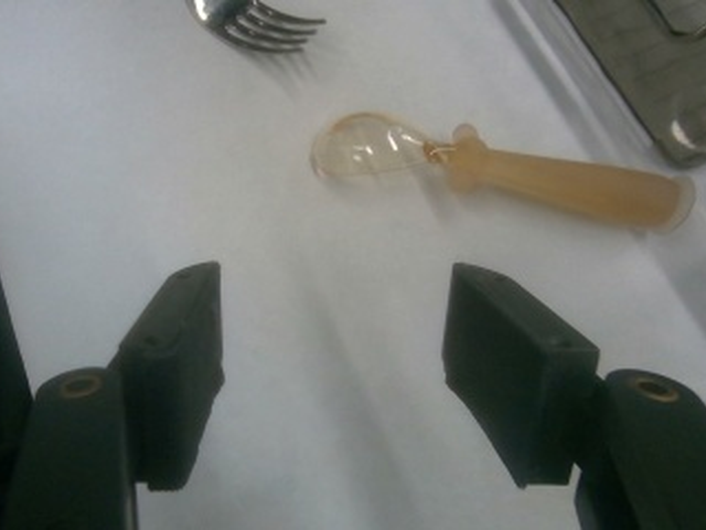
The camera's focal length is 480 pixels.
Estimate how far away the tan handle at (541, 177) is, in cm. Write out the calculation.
Actual size ≈ 8.6 cm
Edges: (431, 151), (686, 211)
Size in pixels = √((686 - 431)² + (211 - 151)²) = 262 px
Depth = focal length · actual size / size in pixels = 480 · 8.6 / 262 = 15.8 cm
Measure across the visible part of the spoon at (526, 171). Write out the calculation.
Actual size ≈ 12.9 cm
Edges: (316, 137), (693, 198)
Size in pixels = √((693 - 316)² + (198 - 137)²) = 382 px
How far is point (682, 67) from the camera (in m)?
0.156
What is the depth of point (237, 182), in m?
0.179
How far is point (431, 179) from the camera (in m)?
0.178
